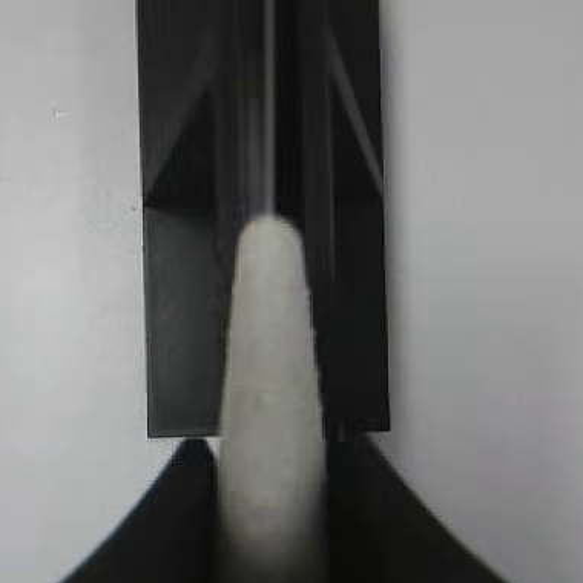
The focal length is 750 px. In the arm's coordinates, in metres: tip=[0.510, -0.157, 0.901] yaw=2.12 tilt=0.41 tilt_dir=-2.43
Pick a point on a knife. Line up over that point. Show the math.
Knife: at (269, 385)
Going straight down, the gripper lands at: (276, 497)
Offset right in the picture ≈ 0.000 m
Offset up in the picture ≈ 0.019 m
Picture right, in the arm's axes = (cos(yaw), sin(yaw)) = (cos(2.12), sin(2.12)) = (-0.522, 0.853)
Picture up, in the arm's axes = (-sin(yaw), cos(yaw)) = (-0.853, -0.522)
Move = offset right · picture right + offset up · picture up = 0.000 · (-0.522, 0.853) + 0.019 · (-0.853, -0.522) = (-0.016, -0.010) m
New position = tip + move = (0.510, -0.157) + (-0.016, -0.010) = (0.494, -0.167) m
Length of the move = √((-0.016)² + (-0.010)²) = 0.019 m
Already lined up (within 0.02 m)? 0.019 < 0.02, so yes
